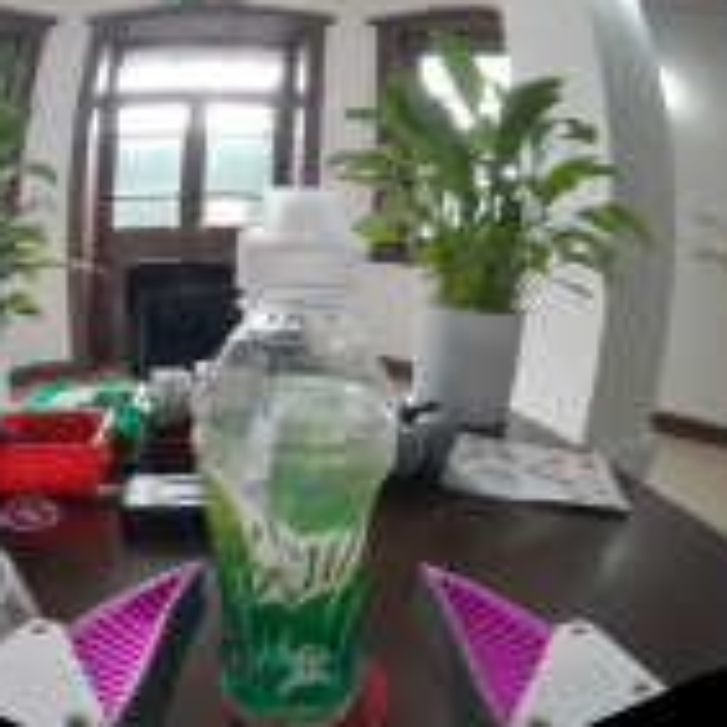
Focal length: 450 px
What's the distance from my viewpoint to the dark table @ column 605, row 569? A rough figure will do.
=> approximately 0.30 metres
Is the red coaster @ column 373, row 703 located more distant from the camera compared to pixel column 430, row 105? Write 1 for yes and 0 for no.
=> 0
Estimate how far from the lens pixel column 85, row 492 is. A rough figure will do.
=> approximately 0.34 metres
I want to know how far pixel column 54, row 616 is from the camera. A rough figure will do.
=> approximately 0.20 metres
